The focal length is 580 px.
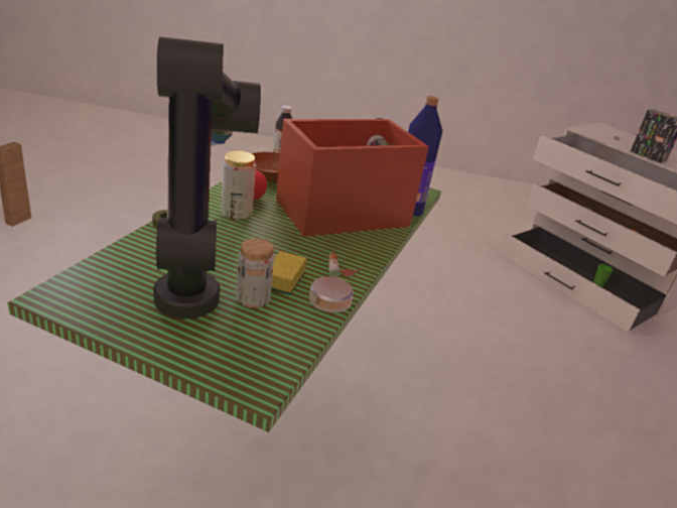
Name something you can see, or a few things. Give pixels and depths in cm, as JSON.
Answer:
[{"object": "sponge", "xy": [287, 272], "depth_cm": 116.0}, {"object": "can", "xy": [330, 294], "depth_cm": 112.2}, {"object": "jar", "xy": [255, 273], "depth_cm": 106.0}]

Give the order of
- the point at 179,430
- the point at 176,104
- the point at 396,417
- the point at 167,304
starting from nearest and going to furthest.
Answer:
the point at 176,104
the point at 167,304
the point at 179,430
the point at 396,417

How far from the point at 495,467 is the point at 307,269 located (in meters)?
1.037

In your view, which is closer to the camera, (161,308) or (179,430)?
(161,308)

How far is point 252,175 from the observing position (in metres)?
1.358

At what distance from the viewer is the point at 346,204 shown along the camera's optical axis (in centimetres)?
137.8

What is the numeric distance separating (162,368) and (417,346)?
4.962 feet

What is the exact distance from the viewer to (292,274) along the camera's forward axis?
115.6cm

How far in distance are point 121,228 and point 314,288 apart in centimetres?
192.3

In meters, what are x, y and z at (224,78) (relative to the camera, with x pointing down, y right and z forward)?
(-0.296, -0.193, 0.972)

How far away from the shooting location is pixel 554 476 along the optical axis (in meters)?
1.840

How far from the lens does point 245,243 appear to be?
1.072 m

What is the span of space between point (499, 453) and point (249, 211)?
116.7 centimetres

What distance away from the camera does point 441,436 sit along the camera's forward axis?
1915 mm

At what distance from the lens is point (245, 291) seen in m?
1.084

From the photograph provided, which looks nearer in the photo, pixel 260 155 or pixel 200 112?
pixel 200 112

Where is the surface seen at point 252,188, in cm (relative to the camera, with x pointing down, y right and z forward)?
(-15.5, -20.6, 138.0)

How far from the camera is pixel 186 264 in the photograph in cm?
100.7
